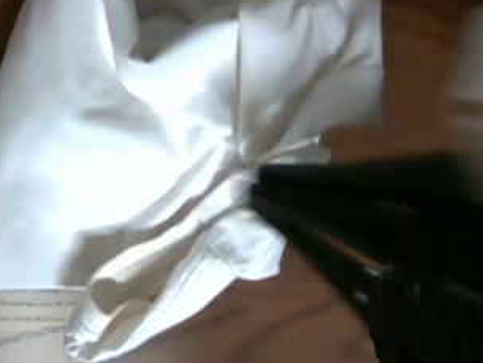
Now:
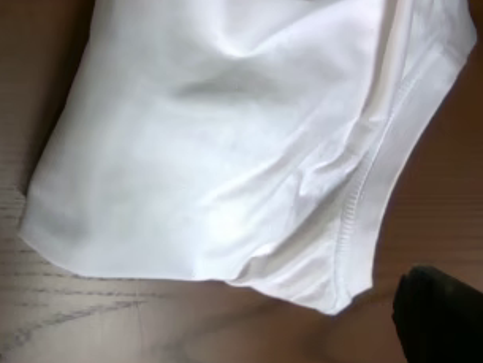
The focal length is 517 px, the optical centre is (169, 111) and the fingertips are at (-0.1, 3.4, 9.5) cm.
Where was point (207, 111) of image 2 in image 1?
[106, 135]
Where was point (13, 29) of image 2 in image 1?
out of view
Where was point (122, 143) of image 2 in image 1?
[23, 158]
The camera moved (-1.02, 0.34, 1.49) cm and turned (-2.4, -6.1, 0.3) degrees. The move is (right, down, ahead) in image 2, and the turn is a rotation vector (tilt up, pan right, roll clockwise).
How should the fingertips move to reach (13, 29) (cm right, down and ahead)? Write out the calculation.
Match in image 1: out of view, so can't triangulate
Depth ≈ 25.9 cm
Right of the camera = (x - centre x) × depth / focal length = (13 - 169) × 25.9 / 517 = -7.8 cm
Down from the camera = (y - centre y) × depth / focal length = (29 - 111) × 25.9 / 517 = -4.1 cm
From the fingertips = (right, down, depth) - fingertips = (-7.8, -4.1, 25.9) - (-0.1, 3.4, 9.5) = (-7.7, -7.5, 16.4) cm
If I closed now, would that point be between the fingertips? no
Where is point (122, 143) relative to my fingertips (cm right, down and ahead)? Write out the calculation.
Match in image 1: (23, 158)
Lens distortion: too large to triangulate
Depth ≈ 23.2 cm
Right of the camera = (x - centre x) × depth / focal length = (122 - 169) × 23.2 / 517 = -2.1 cm
Down from the camera = (y - centre y) × depth / focal length = (143 - 111) × 23.2 / 517 = 1.4 cm
From the fingertips = (right, down, depth) - fingertips = (-2.1, 1.4, 23.2) - (-0.1, 3.4, 9.5) = (-2.0, -2.0, 13.7) cm
If I closed now, would that point be between the fingertips? no
